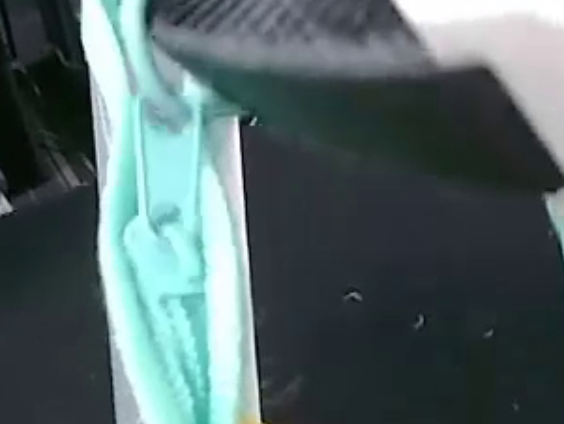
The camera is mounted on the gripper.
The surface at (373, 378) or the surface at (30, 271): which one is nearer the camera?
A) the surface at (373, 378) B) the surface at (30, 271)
A) the surface at (373, 378)
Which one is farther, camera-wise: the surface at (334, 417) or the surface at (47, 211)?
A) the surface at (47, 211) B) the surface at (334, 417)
A) the surface at (47, 211)
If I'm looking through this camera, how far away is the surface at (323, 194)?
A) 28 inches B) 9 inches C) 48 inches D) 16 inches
D) 16 inches
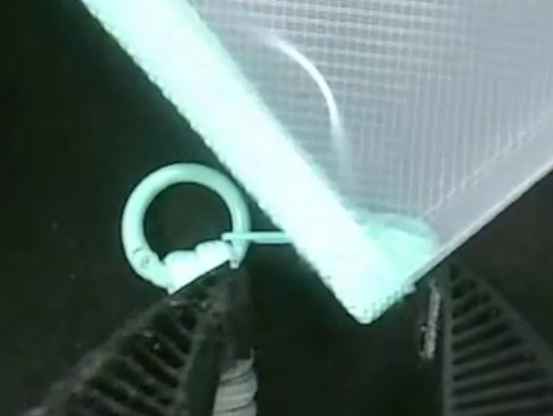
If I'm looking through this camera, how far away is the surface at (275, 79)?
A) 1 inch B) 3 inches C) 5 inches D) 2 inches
C) 5 inches
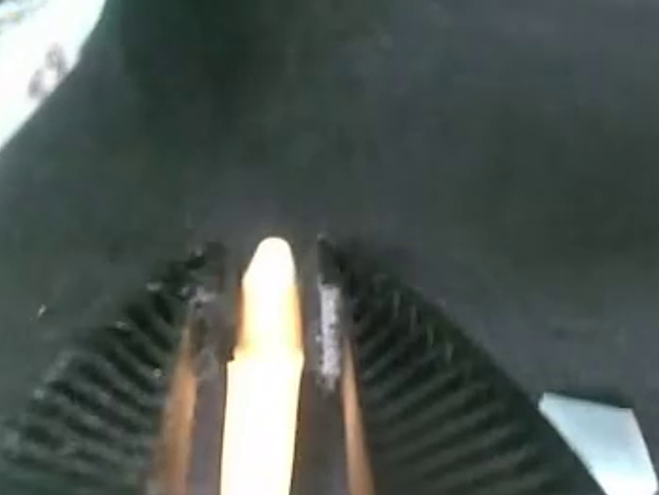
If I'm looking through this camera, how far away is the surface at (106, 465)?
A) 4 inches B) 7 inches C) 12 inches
A) 4 inches
